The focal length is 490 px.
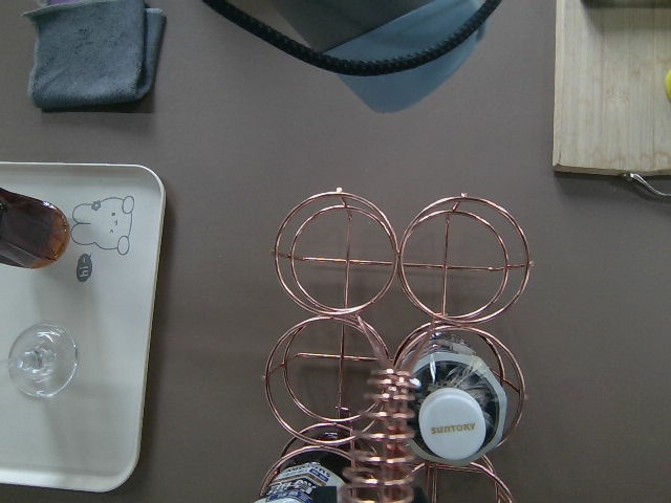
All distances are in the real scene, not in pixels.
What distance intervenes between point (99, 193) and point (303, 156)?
21.0 centimetres

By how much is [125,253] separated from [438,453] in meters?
0.371

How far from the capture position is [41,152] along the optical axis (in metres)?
0.505

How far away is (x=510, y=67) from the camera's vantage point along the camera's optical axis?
1.566 feet

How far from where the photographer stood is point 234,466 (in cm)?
44.1

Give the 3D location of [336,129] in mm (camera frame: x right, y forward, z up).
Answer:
(0, 482, 124)

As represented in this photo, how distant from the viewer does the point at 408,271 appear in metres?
0.455

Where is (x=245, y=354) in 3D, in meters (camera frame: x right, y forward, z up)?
(-0.084, 0.456, -0.094)

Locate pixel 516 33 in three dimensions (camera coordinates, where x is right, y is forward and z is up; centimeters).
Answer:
(17.8, 48.2, 21.9)

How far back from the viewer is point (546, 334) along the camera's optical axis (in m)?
0.436

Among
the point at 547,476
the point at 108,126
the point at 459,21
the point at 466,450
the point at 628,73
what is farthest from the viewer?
the point at 108,126

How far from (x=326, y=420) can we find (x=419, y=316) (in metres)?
0.124

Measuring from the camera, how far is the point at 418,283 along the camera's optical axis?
45.2 centimetres

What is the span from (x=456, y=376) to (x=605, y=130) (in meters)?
0.331

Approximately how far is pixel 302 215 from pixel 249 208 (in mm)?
54

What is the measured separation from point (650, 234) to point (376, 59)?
0.361 metres

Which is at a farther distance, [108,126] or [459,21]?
[108,126]

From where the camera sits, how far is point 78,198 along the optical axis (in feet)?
1.615

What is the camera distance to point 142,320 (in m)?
0.467

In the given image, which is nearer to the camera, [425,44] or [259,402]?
[425,44]

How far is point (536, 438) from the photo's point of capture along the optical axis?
42.4 centimetres

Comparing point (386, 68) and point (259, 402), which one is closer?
point (386, 68)

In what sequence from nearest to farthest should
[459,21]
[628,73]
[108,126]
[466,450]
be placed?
[459,21], [466,450], [628,73], [108,126]
